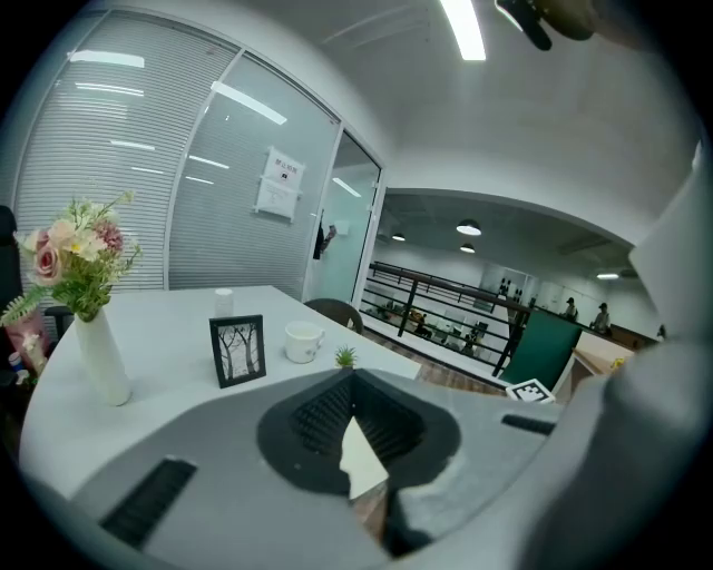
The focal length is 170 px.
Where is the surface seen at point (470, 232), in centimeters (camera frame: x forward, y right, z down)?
(283.8, 226.2, -103.2)

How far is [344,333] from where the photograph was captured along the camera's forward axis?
0.662 m

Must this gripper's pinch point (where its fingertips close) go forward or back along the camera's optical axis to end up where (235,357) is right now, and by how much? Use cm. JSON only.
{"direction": "forward", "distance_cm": 18.5}

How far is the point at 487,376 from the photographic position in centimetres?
150.9

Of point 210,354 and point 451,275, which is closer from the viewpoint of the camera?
point 210,354

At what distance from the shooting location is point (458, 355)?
6.329 ft

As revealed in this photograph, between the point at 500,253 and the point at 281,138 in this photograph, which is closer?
the point at 281,138

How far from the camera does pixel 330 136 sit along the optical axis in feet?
4.021

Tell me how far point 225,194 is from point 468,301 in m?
6.173

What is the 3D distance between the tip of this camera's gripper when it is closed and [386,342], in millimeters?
2193

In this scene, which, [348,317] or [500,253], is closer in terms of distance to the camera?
[348,317]

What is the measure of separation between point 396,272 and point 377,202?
99.1 cm

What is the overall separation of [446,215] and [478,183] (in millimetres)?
3160

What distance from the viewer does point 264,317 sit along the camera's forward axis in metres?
0.621

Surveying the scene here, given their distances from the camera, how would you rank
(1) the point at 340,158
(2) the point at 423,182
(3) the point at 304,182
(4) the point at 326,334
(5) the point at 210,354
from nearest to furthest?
1. (5) the point at 210,354
2. (4) the point at 326,334
3. (3) the point at 304,182
4. (1) the point at 340,158
5. (2) the point at 423,182

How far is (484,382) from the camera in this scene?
1521 mm

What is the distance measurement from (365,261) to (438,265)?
4047 millimetres

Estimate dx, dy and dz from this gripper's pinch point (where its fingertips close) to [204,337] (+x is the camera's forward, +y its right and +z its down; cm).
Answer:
(27.7, -45.8, 10.6)

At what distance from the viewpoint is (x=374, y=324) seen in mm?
2425

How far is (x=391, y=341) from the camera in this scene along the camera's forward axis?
2.166 meters

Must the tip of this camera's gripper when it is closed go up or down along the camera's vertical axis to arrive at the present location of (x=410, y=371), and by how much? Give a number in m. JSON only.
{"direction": "down", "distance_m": 0.228}

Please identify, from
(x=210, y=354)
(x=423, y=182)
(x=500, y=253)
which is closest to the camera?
(x=210, y=354)

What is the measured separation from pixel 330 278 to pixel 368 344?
6.395 ft

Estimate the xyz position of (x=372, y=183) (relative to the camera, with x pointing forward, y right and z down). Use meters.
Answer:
(2.041, 0.231, -1.362)

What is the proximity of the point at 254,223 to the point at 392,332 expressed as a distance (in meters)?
2.098

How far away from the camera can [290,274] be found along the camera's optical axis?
1.409 m

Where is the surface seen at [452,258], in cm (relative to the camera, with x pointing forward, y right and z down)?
(502.8, 320.0, -84.7)
